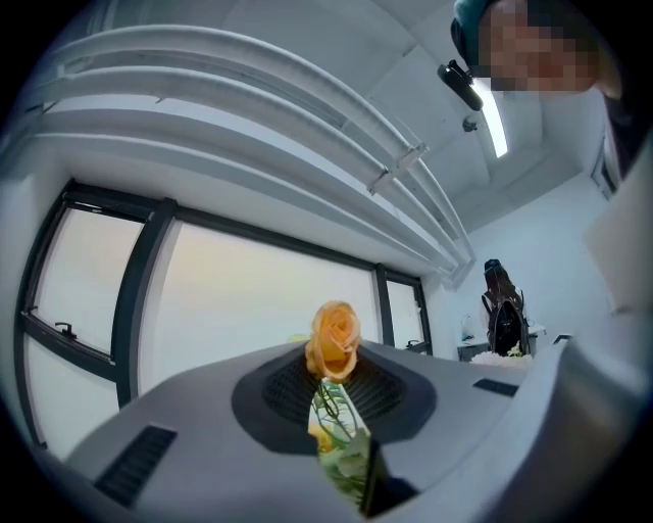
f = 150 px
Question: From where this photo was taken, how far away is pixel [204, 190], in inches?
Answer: 22 inches

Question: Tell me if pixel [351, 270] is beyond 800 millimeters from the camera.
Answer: yes

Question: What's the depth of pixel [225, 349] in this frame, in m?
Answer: 0.59 meters

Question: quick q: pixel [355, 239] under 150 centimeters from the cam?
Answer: yes

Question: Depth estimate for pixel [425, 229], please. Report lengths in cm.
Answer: 125 centimeters

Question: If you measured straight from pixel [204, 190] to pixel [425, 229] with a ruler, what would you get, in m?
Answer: 1.63 meters

